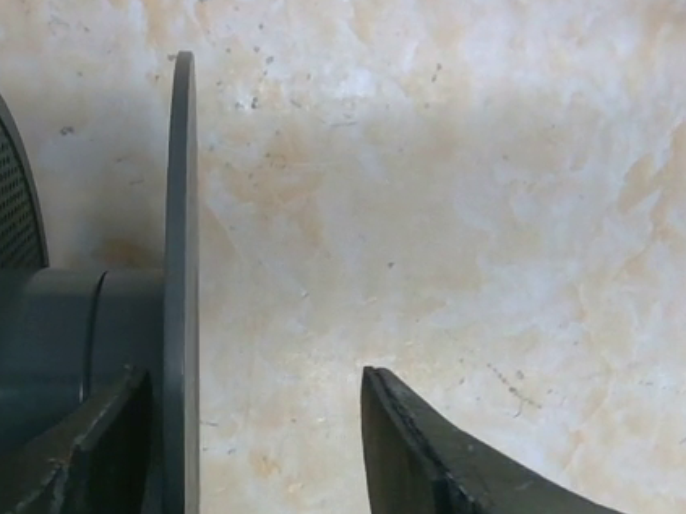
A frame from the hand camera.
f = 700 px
Depth ordering question: the point at [7, 354] in front of the point at [683, 242] relative to the camera? yes
Let me know the depth of the point at [242, 89]. Measure in millimeters. A rough figure will do. 310mm
Distance of the point at [660, 57] from the lens, in millimeters? A rough figure will do. 347mm
